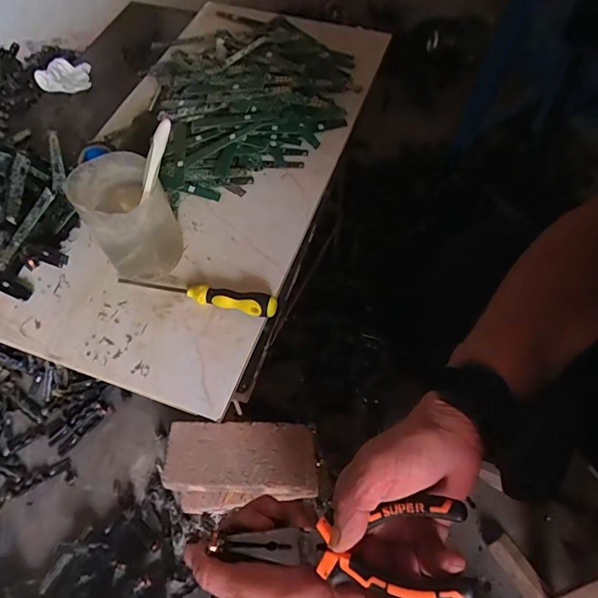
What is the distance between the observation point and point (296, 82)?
22.68 inches

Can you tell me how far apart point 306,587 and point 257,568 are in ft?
0.113

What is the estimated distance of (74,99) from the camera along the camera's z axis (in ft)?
2.093

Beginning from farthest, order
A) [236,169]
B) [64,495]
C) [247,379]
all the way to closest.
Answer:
[64,495] → [236,169] → [247,379]

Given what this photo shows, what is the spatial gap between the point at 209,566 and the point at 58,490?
609 mm

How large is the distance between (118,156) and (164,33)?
17.26 inches

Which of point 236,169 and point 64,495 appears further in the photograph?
point 64,495

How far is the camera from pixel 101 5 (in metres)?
1.267

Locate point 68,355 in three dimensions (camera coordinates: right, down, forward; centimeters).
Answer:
(-21.6, 5.3, 42.9)

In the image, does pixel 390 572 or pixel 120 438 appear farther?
pixel 120 438

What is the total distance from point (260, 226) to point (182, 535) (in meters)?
0.540

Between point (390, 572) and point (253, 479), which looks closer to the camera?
point (390, 572)

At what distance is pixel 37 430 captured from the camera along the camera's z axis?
0.836 metres

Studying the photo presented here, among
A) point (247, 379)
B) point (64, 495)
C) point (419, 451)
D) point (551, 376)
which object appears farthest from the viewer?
point (64, 495)

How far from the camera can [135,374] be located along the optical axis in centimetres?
41.9

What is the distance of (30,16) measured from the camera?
1236mm

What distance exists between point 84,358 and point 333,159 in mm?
358

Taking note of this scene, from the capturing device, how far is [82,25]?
1.289 m

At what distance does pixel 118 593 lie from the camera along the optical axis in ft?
2.174

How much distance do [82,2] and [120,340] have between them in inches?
49.18

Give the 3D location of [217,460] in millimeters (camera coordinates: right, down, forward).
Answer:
(-128, 254, 720)

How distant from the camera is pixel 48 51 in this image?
1.296 meters

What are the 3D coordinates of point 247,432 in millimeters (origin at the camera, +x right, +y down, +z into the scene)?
(-84, 216, 743)
